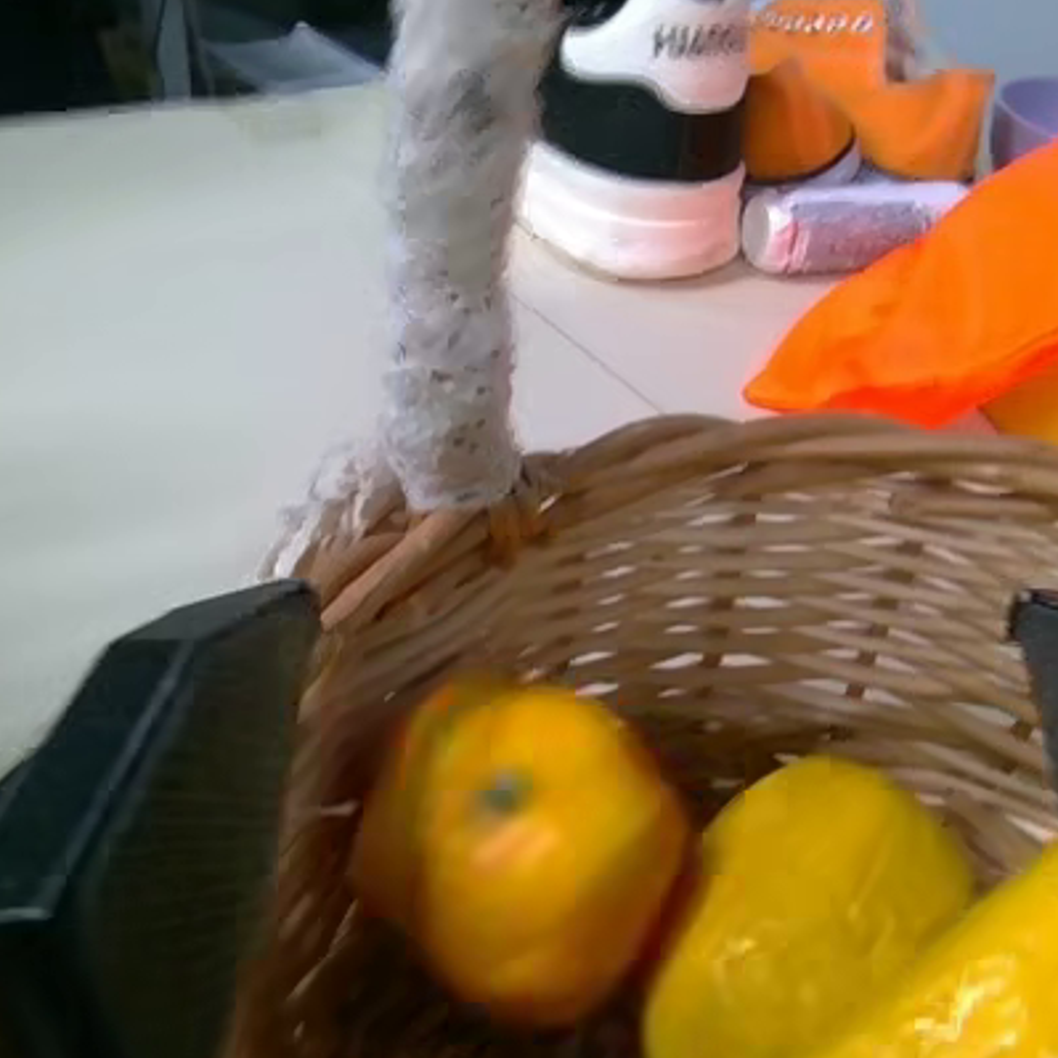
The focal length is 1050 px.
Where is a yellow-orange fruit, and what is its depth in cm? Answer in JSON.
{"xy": [515, 852], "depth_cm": 15.5}
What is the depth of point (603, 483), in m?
0.17
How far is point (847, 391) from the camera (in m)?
0.37
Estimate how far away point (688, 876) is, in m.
0.18
